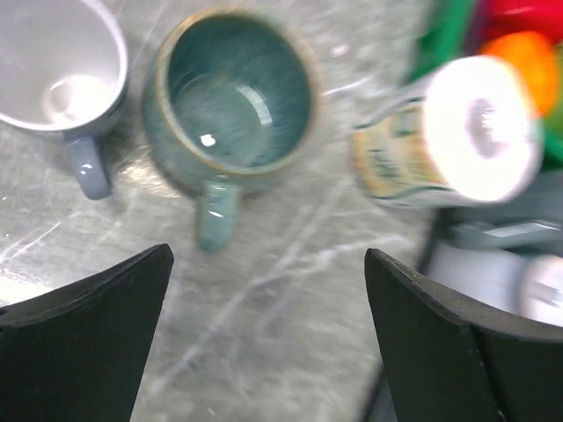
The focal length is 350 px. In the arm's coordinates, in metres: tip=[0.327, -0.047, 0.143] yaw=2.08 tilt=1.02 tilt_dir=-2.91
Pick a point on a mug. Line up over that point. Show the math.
Mug: pixel (231, 97)
Where the gripper would land: (208, 248)
Error right in the image ~ 0.013 m
Error up in the image ~ 0.118 m
Image right, in the arm's axes = (cos(yaw), sin(yaw)) = (cos(2.08), sin(2.08)) = (-0.487, 0.873)
Image up, in the arm's axes = (-sin(yaw), cos(yaw)) = (-0.873, -0.487)
Move = error right * image right + error up * image up = 0.013 * (-0.487, 0.873) + 0.118 * (-0.873, -0.487) = (-0.109, -0.046) m
New position = tip + move = (0.327, -0.047) + (-0.109, -0.046) = (0.218, -0.093) m
Distance to move = sqrt((-0.109)**2 + (-0.046)**2) = 0.118 m
Lined up already (within 0.02 m)? 0.118 >= 0.02, so no
